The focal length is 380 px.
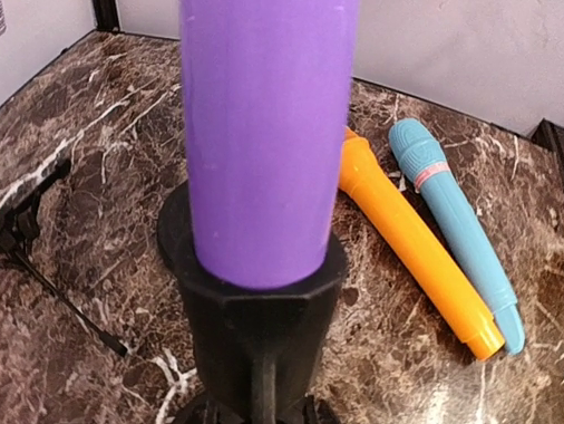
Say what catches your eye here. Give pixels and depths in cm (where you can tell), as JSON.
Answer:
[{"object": "orange microphone", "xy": [411, 241], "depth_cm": 28.3}, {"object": "round-based stand", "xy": [173, 231]}, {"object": "purple microphone", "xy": [268, 114], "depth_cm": 6.2}, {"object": "blue microphone", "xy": [457, 231], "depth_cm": 29.5}]

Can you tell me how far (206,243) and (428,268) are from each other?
23.4 cm

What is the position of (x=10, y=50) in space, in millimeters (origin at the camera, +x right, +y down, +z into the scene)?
(-363, -222, 394)

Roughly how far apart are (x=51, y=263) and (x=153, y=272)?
3.55 inches

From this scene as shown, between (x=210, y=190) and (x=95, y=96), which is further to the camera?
(x=95, y=96)

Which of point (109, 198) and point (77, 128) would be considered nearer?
point (109, 198)

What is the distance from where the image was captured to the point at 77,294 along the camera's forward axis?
0.260 m

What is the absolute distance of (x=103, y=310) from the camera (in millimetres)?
255

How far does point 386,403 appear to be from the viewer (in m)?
0.235

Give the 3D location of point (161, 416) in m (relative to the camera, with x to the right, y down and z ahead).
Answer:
(-0.077, 0.134, 0.216)

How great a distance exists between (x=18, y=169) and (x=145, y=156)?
14.2cm

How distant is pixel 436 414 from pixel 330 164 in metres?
0.240

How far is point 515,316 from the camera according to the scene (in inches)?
9.94

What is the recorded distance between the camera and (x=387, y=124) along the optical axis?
1.354ft

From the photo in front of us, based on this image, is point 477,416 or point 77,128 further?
point 77,128

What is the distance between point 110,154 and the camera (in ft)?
1.146

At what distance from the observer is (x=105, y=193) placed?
1.051 ft

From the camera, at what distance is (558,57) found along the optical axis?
397 mm
